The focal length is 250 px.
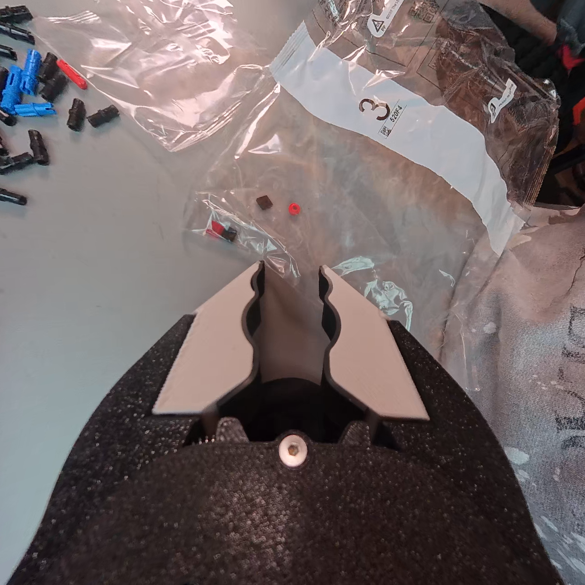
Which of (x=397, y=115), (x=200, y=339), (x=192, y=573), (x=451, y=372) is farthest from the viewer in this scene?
(x=451, y=372)

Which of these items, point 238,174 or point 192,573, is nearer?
point 192,573

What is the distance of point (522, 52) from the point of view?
0.813 feet

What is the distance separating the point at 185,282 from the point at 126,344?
0.043m

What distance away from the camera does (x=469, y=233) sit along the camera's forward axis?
0.718 ft

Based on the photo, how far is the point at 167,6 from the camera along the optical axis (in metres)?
0.157

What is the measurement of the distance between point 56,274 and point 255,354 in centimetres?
11.6

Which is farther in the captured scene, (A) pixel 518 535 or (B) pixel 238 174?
(B) pixel 238 174

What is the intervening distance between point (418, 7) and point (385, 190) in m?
0.112

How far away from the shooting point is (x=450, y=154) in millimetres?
154

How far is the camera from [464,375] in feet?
0.580

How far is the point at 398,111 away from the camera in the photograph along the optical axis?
157mm

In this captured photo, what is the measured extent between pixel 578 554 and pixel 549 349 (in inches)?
4.08

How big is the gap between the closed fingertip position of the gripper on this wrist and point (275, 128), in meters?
0.102

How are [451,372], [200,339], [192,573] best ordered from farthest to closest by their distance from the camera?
[451,372] > [200,339] > [192,573]

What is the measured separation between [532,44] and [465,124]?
0.755 feet

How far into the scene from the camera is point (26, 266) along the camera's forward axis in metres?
0.117

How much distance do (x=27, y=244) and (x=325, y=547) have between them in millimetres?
168

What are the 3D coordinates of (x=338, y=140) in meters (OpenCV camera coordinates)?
(0.035, -0.116, 0.186)

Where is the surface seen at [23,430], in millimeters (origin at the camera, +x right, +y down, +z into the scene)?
(-120, 61, 109)

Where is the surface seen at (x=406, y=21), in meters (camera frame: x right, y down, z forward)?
(0.075, -0.179, 0.162)

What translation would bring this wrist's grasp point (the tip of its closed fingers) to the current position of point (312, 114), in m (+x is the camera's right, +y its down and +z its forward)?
(0.015, -0.117, 0.029)

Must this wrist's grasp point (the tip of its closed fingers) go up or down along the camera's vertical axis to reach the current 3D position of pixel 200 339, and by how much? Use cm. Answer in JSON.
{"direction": "down", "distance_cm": 3.1}

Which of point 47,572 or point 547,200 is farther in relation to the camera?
point 547,200

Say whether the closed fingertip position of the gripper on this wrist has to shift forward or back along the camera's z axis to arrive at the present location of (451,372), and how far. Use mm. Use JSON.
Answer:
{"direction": "forward", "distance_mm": 30}

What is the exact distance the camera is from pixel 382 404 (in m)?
0.065

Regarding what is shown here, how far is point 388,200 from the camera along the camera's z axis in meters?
0.194
